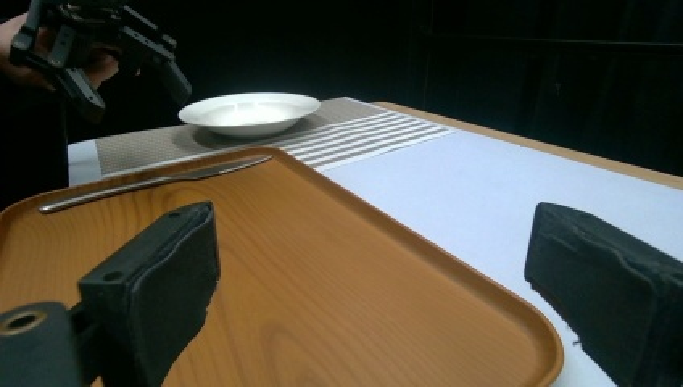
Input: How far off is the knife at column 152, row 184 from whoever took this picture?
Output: It's 0.369 m away.
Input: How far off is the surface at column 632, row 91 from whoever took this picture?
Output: It's 1.253 m away.
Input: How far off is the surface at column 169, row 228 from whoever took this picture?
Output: It's 0.074 m away.
